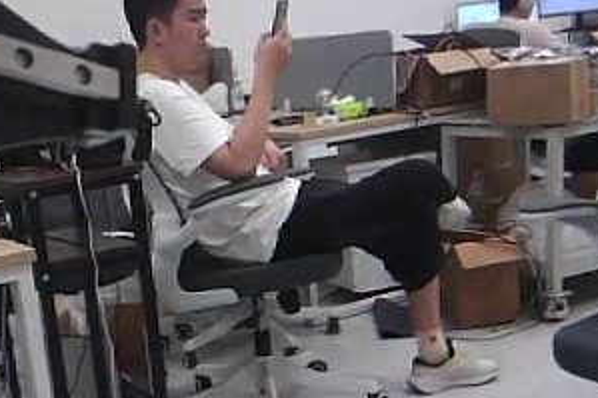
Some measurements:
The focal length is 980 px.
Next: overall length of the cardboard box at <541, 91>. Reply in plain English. The longest side of the cardboard box at <541, 91> is approximately 32 cm.
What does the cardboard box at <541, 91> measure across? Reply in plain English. The real width of the cardboard box at <541, 91> is roughly 20 cm.
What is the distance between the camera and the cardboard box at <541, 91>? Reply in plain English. Seen from the camera, the cardboard box at <541, 91> lies at a depth of 315 cm.
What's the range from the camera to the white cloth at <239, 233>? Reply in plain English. Relative to the camera, the white cloth at <239, 233> sits at a depth of 254 cm.
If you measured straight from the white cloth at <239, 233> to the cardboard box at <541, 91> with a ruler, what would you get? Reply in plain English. A straight line from the white cloth at <239, 233> to the cardboard box at <541, 91> would be 128 cm long.
